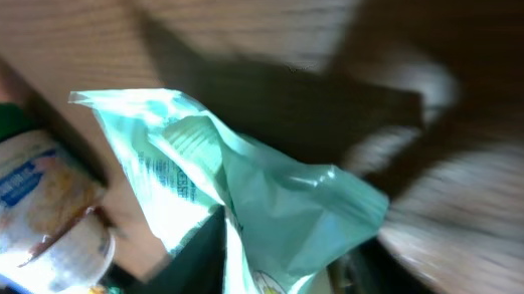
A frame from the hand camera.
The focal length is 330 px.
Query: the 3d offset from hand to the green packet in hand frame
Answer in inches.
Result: You'd move 0.3 inches to the right, 0.6 inches up and 0.4 inches back.
